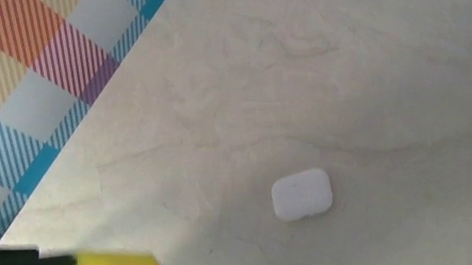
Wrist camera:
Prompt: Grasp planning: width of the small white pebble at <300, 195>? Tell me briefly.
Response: For the small white pebble at <300, 195>, the width is 2.3 inches.

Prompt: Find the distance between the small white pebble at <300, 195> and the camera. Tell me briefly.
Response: In camera coordinates, the small white pebble at <300, 195> has a depth of 15.7 inches.

